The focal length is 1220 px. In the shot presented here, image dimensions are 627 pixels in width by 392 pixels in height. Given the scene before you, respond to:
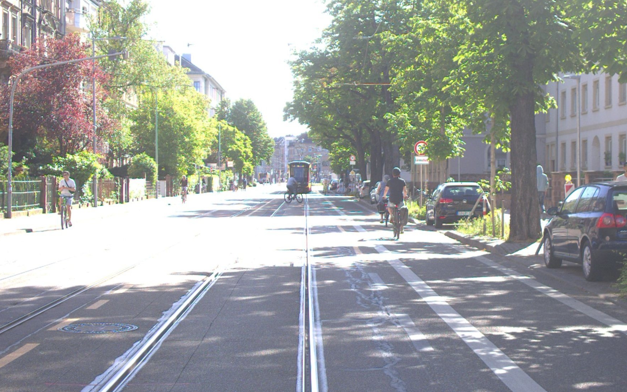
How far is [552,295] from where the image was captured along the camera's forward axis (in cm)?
1619

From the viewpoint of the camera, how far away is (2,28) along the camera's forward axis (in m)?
57.7

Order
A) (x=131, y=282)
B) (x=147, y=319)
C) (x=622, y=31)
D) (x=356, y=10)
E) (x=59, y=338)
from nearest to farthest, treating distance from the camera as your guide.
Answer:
(x=59, y=338)
(x=147, y=319)
(x=622, y=31)
(x=131, y=282)
(x=356, y=10)

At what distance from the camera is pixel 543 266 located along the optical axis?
69.2 feet

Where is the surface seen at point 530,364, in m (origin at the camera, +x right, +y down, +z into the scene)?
(1.81, 1.39, 10.16)

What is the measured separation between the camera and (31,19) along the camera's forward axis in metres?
73.0

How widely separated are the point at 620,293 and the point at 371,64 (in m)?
49.4

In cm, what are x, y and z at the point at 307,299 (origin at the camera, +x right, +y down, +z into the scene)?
(-7, 125, 1487)

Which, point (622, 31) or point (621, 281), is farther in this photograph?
point (621, 281)

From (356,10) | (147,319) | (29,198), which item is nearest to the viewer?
(147,319)

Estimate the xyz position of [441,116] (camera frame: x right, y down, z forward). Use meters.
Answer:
(4.82, -2.96, 46.10)

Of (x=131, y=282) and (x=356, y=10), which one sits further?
(x=356, y=10)

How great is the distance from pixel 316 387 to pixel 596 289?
29.3 feet

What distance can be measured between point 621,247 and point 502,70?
9426 mm

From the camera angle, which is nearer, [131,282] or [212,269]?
[131,282]

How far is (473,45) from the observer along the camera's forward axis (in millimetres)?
32362

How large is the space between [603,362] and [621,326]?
2741 mm

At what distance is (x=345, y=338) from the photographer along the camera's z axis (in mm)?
11397

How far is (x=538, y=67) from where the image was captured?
26297 millimetres

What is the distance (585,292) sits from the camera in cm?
1666

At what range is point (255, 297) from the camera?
49.5ft

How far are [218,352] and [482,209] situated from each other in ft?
92.2

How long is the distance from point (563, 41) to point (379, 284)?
949 centimetres
